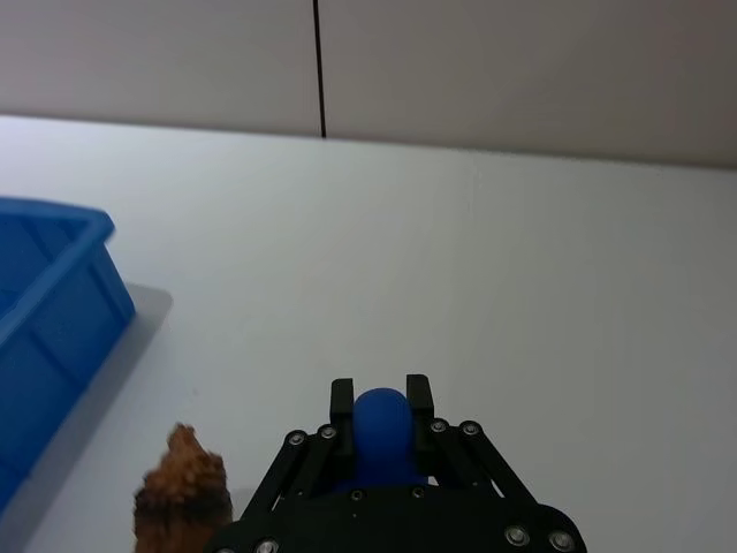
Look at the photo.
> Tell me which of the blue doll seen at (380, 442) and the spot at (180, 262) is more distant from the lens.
spot at (180, 262)
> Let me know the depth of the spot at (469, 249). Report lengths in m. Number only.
0.334
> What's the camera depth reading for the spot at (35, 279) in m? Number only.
0.284
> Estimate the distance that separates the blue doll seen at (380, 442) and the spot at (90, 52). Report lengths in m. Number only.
0.473
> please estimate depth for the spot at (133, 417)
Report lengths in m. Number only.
0.239
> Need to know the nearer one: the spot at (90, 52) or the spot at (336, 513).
spot at (336, 513)
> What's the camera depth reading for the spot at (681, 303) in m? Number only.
0.298
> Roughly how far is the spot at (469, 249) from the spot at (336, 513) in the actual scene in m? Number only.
0.253
